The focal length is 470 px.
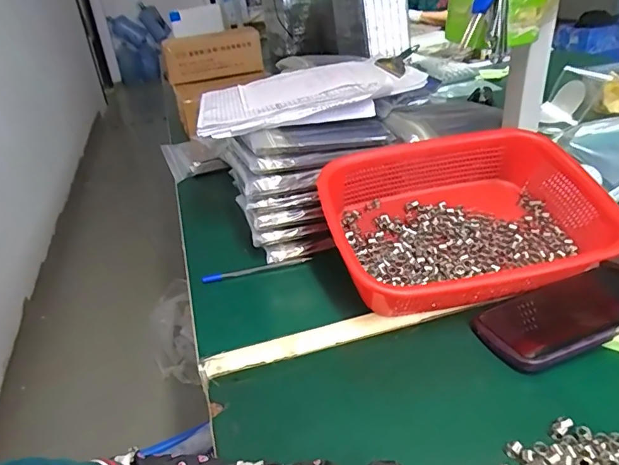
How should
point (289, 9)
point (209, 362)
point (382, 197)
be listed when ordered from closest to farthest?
point (209, 362) < point (382, 197) < point (289, 9)

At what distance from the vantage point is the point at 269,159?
0.572 m

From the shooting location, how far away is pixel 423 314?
491mm

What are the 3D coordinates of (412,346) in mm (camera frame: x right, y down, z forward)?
(98, 110, 456)

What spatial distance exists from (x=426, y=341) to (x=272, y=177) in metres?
0.261

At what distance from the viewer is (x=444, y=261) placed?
1.708 ft

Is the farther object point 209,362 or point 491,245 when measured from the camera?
point 491,245

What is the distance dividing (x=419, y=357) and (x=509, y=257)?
16.8cm

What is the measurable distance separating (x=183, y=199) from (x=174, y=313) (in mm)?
850

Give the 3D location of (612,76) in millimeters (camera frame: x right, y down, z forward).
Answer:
(593, -306, 960)

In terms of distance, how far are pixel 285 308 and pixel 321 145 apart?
0.737 feet

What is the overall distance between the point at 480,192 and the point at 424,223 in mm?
100

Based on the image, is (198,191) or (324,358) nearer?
(324,358)

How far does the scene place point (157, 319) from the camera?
1.627 meters

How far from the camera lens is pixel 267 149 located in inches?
22.36

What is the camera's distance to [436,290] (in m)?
0.432

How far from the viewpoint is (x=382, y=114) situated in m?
0.632

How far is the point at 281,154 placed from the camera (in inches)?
22.70

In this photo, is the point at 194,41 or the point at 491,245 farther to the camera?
the point at 194,41

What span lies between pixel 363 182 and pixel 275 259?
0.494 feet

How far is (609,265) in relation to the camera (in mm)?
503

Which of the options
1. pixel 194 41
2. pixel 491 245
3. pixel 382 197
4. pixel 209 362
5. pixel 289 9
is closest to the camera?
pixel 209 362

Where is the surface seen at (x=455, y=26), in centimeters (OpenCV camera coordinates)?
(16.2, -22.9, 53.3)
